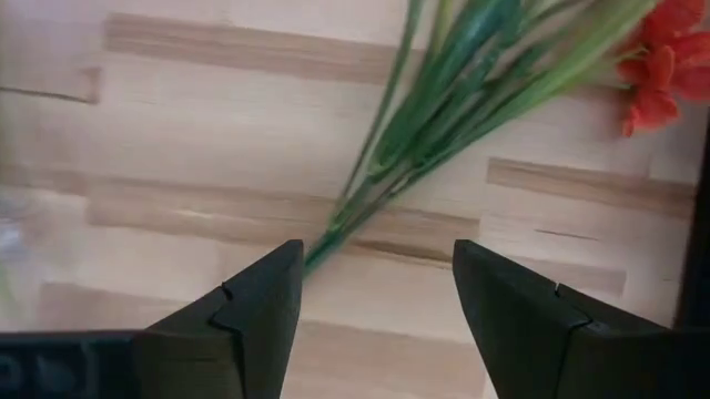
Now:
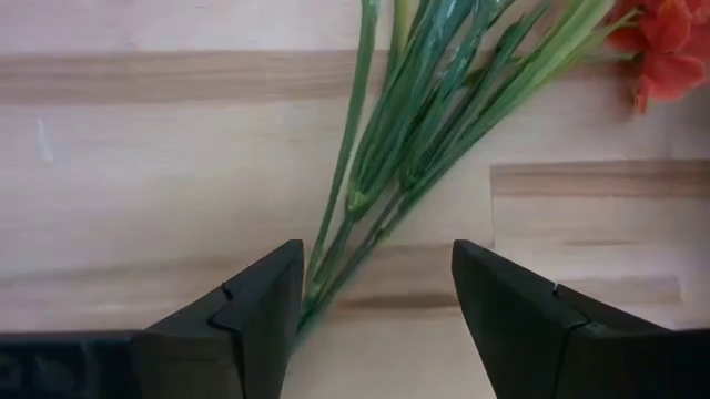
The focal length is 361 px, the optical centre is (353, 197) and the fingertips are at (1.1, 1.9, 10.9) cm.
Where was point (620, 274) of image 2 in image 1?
[580, 262]
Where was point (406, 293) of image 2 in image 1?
[404, 243]
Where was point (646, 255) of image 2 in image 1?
[604, 251]
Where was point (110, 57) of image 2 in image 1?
[210, 28]
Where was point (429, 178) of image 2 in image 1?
[436, 161]
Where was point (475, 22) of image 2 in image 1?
[498, 41]
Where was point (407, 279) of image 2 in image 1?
[406, 233]
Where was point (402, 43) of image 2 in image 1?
[438, 47]
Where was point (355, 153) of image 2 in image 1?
[382, 131]
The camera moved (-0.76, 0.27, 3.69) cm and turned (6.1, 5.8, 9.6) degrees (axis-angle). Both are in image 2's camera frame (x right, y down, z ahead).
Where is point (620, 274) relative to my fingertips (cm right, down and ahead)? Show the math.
Same point in image 1: (580, 262)
Lens distortion: small
Corrected for the turn = (580, 262) rotated by (-6.1, -5.8, -9.6) degrees = (546, 263)
Disparity in x = 546 − 620 = -74 px
Pixels from centre = 546 − 353 = 193 px
Depth = (focal length × move right − pixels from centre × move ahead) / disparity = (361 × (-0.76) − 193 × 3.69) / (-74) = (-274.36 − 712.17) / (-74) = -986.53 / (-74) = 13.3 cm
Right of the camera ≈ 10.0 cm
Down from the camera ≈ 2.9 cm
Offset = (right, down, depth) − fingertips = (10.0, 2.9, 13.3) − (1.1, 1.9, 10.9) = (8.9, 1.0, 2.4) cm
Would closing now pinch that exact spot? no
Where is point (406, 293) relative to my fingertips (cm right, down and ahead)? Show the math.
Same point in image 1: (404, 243)
Lens distortion: small
Corrected for the turn = (404, 243) rotated by (-6.1, -5.8, -9.6) degrees = (378, 276)
Disparity in x = 378 − 406 = -28 px
Pixels from centre = 378 − 353 = 25 px
Depth = (focal length × move right − pixels from centre × move ahead) / disparity = (361 × (-0.76) − 25 × 3.69) / (-28) = (-274.36 − 92.25) / (-28) = -366.61 / (-28) = 13.1 cm
Right of the camera = (x − centre x) × depth / focal length = (406 − 353) × 13.1 / 361 = 1.9 cm
Down from the camera = (y − centre y) × depth / focal length = (293 − 197) × 13.1 / 361 = 3.5 cm
Offset = (right, down, depth) − fingertips = (1.9, 3.5, 13.1) − (1.1, 1.9, 10.9) = (0.8, 1.6, 2.2) cm
Would closing now pinch that exact spot? no
